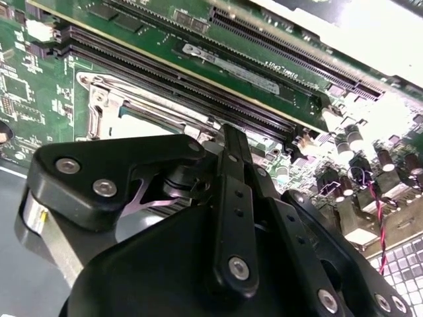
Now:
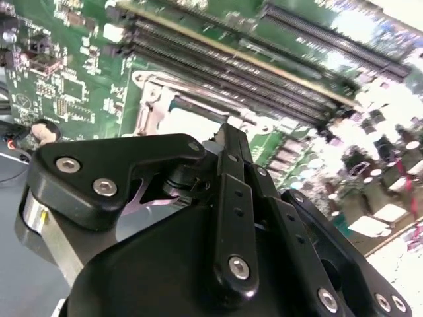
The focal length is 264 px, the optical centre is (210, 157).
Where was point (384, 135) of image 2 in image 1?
[361, 151]
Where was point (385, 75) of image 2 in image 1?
[359, 91]
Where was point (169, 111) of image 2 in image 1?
[120, 117]
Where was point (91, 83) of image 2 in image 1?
[34, 82]
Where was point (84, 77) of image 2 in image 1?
[25, 75]
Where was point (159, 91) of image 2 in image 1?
[106, 95]
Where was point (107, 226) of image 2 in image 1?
on the gripper
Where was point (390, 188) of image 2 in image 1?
[363, 209]
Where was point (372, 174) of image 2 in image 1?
[344, 193]
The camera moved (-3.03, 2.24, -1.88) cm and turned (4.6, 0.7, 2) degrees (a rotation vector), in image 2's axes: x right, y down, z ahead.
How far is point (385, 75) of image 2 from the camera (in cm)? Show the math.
In image 1: (359, 91)
Lens distortion: small
Corrected for the turn = (359, 91) rotated by (-4.6, -0.7, -2) degrees = (350, 109)
Disparity in x = 350 - 385 = -35 px
Pixels from centre = 350 - 210 = 140 px
Depth = (focal length · move right - pixels from centre · move ahead) / disparity = (264 · (-3.03) - 140 · (-1.88)) / (-35) = (-799.92 - (-263.2)) / (-35) = -536.72 / (-35) = 15.3 cm
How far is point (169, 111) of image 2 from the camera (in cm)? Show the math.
In image 1: (120, 117)
Lens distortion: small
Corrected for the turn = (120, 117) rotated by (-4.6, -0.7, -2) degrees = (116, 142)
Disparity in x = 116 - 169 = -53 px
Pixels from centre = 116 - 210 = -94 px
Depth = (focal length · move right - pixels from centre · move ahead) / disparity = (264 · (-3.03) - (-94) · (-1.88)) / (-53) = (-799.92 - 176.72) / (-53) = -976.64 / (-53) = 18.4 cm
